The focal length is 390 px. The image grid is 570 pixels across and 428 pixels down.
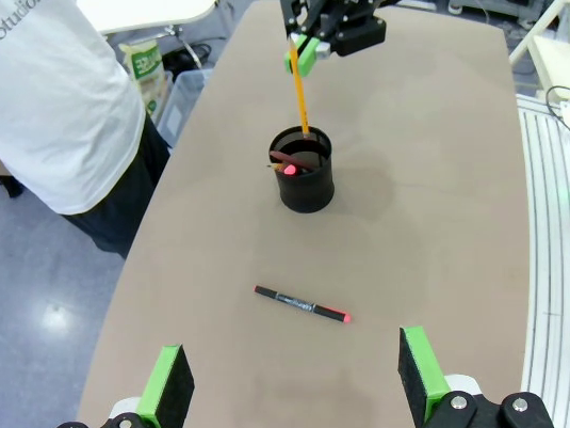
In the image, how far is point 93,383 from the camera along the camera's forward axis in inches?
19.32

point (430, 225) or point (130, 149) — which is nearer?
point (430, 225)

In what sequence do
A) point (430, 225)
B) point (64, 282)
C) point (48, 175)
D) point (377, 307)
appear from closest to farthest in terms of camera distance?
point (377, 307), point (430, 225), point (48, 175), point (64, 282)

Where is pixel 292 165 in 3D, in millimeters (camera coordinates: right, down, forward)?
(9, -59, 475)

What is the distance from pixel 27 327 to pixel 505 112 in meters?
2.101

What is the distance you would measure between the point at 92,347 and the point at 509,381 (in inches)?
64.17

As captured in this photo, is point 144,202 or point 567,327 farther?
point 144,202

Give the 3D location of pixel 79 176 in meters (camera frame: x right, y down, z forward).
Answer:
(-0.403, -0.078, 0.686)

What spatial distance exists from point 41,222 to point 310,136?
193.8cm

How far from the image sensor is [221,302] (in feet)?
1.726

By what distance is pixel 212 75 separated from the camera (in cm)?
74.7

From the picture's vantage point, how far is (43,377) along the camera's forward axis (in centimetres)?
146.3

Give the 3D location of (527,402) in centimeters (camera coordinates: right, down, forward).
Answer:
(6.6, 5.0, 8.2)

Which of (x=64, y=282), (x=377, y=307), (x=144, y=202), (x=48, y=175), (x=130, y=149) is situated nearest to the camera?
(x=377, y=307)

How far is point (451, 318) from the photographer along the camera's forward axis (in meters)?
0.469

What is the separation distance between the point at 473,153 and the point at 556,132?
0.369m

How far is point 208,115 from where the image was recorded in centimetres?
69.3

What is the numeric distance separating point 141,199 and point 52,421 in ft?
4.291

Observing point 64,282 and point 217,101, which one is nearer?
point 217,101

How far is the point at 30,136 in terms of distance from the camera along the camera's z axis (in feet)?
1.882

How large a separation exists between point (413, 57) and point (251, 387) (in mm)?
659

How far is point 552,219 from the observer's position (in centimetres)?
64.4

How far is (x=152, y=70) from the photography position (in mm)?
1765
